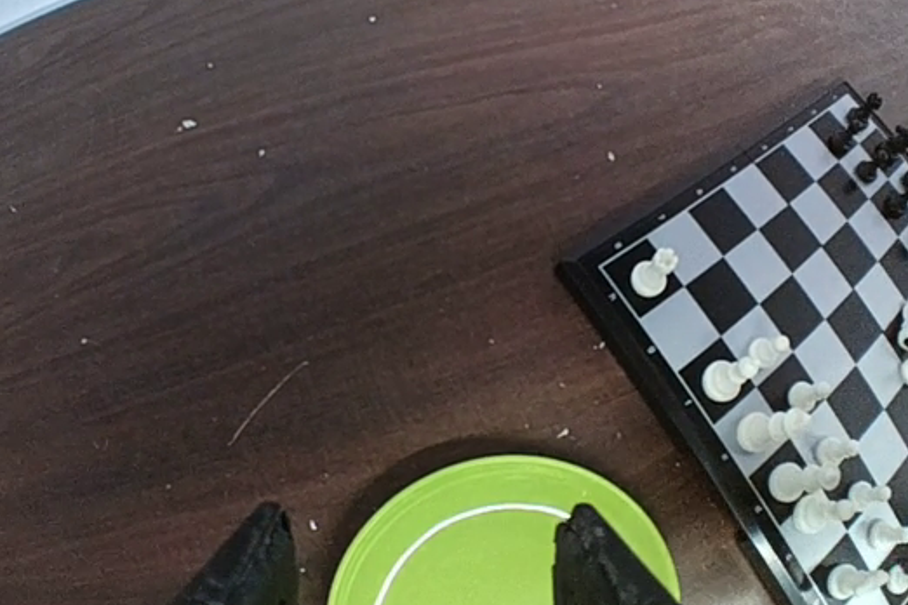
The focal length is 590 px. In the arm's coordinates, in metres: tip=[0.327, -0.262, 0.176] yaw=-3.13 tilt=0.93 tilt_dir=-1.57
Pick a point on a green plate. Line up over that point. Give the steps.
Green plate: pixel (456, 557)
Going straight down, the gripper lands at: (417, 530)
Error right in the image ≈ 0.017 m
Error up in the image ≈ -0.011 m
Image right, in the arm's axes = (cos(yaw), sin(yaw)) = (cos(-3.13), sin(-3.13)) = (-1.000, -0.012)
Image up, in the arm's axes = (-sin(yaw), cos(yaw)) = (0.012, -1.000)
Move = error right × image right + error up × image up = 0.017 × (-1.000, -0.012) + (-0.011) × (0.012, -1.000) = (-0.017, 0.011) m
Target = tip + move = (0.327, -0.262) + (-0.017, 0.011) = (0.310, -0.251) m
Length of the move = √((-0.017)² + 0.011²) = 0.02025 m
Already lined up (within 0.02 m)? 0.02025 ≥ 0.02, so no
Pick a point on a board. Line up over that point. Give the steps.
Board: pixel (788, 247)
Going straight down, the gripper lands at: (417, 530)
Error right in the image ≈ 0.205 m
Error up in the image ≈ 0.132 m
Image right, in the arm's axes = (cos(yaw), sin(yaw)) = (cos(-3.13), sin(-3.13)) = (-1.000, -0.012)
Image up, in the arm's axes = (-sin(yaw), cos(yaw)) = (0.012, -1.000)
Move = error right × image right + error up × image up = 0.205 × (-1.000, -0.012) + 0.132 × (0.012, -1.000) = (-0.203, -0.134) m
Target = tip + move = (0.327, -0.262) + (-0.203, -0.134) = (0.124, -0.396) m
Length of the move = √((-0.203)² + (-0.134)²) = 0.243 m
Already lined up (within 0.02 m)? 0.243 ≥ 0.02, so no
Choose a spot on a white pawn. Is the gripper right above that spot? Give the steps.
White pawn: pixel (649, 275)
Going straight down, the gripper lands at: (417, 530)
Error right in the image ≈ 0.111 m
Error up in the image ≈ 0.114 m
Image right, in the arm's axes = (cos(yaw), sin(yaw)) = (cos(-3.13), sin(-3.13)) = (-1.000, -0.012)
Image up, in the arm's axes = (-sin(yaw), cos(yaw)) = (0.012, -1.000)
Move = error right × image right + error up × image up = 0.111 × (-1.000, -0.012) + 0.114 × (0.012, -1.000) = (-0.110, -0.115) m
Target = tip + move = (0.327, -0.262) + (-0.110, -0.115) = (0.217, -0.377) m
Length of the move = √((-0.110)² + (-0.115)²) = 0.159 m
Lined up (within 0.02 m)? 0.159 ≥ 0.02, so no
